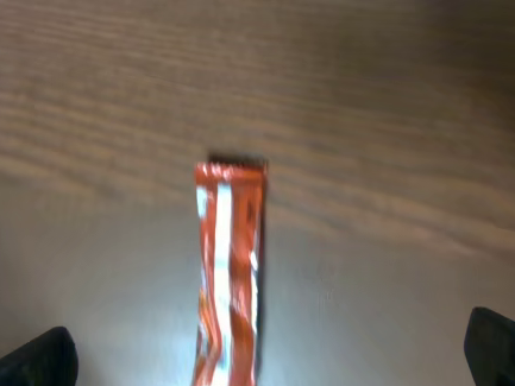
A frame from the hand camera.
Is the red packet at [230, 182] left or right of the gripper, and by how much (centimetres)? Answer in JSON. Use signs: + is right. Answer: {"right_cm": -2.2}
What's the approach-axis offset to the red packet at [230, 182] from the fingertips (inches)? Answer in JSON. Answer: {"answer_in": 7.1}
